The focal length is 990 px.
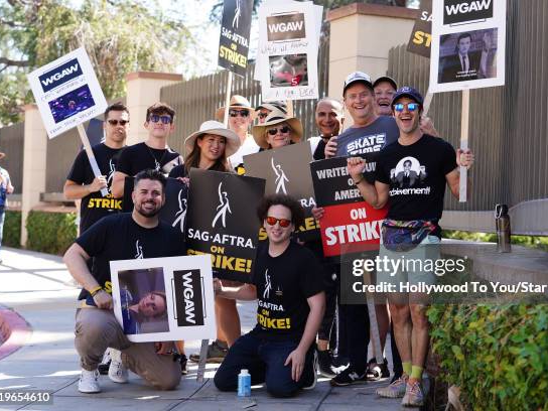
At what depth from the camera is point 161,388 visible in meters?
6.91

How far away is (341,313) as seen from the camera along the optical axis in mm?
7358

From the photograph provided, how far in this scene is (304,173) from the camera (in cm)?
753

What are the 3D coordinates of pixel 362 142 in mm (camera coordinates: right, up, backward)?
(641, 458, -7165)

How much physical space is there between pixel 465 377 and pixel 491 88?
409 cm

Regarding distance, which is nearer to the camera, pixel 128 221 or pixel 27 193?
pixel 128 221

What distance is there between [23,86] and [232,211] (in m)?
32.0

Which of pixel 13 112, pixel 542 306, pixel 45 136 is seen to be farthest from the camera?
pixel 13 112

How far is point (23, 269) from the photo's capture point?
687 inches

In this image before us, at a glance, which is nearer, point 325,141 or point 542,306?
point 542,306

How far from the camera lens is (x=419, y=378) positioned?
20.5 ft

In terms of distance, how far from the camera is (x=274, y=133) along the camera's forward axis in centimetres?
782

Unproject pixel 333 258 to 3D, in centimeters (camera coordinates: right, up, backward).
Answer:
(45, -40, -739)

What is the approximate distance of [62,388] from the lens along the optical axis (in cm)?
698

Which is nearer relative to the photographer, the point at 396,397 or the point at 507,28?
the point at 396,397

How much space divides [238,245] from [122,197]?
45.7 inches

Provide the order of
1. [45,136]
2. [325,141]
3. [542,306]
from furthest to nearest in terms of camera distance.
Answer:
[45,136]
[325,141]
[542,306]

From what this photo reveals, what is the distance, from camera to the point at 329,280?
24.7ft

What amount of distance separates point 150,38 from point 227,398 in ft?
78.4

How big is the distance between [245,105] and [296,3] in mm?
1147

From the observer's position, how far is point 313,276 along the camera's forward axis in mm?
6806

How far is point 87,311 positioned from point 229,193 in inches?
56.7

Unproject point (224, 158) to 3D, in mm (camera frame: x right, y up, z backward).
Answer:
(-397, 373, -7857)
